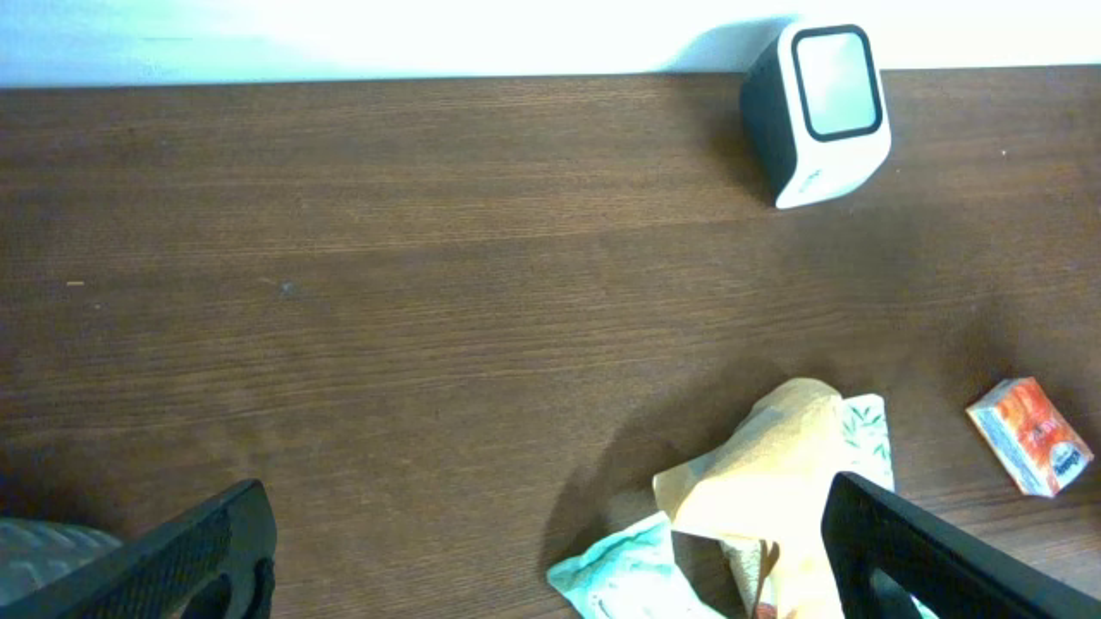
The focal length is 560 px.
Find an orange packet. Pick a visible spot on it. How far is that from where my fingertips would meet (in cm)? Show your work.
Where the fingertips would meet: at (546, 508), depth ~ 9.5 cm
Orange packet: at (1038, 446), depth ~ 41.2 cm
Forward = object depth - fingertip depth = 41.2 - 9.5 = 31.7 cm
Right of the fingertips ~ 36.3 cm
Down from the fingertips ~ 6.7 cm
Total distance = sqrt(forward**2 + right**2 + down**2) = sqrt(31.7**2 + 36.3**2 + 6.7**2) = 48.7 cm
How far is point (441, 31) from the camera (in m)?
0.41
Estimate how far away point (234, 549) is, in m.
0.08
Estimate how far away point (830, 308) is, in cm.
45.1
